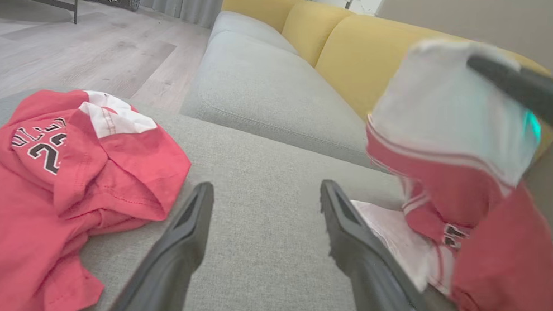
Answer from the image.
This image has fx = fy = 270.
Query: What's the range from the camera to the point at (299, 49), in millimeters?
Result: Approx. 1960 mm.
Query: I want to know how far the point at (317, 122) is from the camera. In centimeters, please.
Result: Approx. 69.3 cm.
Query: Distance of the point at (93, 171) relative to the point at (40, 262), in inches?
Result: Approx. 2.7 in.
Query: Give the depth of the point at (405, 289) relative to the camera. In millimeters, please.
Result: Approx. 63 mm.
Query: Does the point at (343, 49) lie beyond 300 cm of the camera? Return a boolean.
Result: False
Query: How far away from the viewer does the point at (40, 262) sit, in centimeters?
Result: Approx. 14.9 cm.
